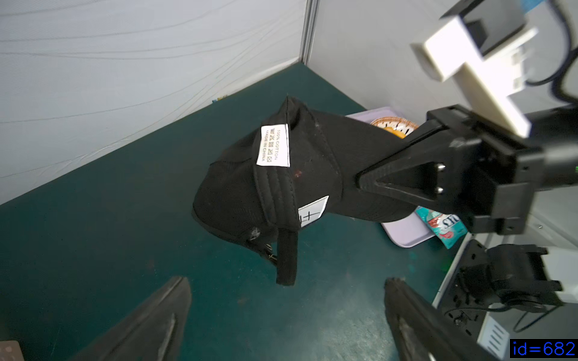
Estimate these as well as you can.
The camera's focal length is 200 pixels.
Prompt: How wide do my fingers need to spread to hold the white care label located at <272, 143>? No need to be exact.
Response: 21 millimetres

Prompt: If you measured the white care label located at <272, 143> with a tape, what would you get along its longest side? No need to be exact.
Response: 30 millimetres

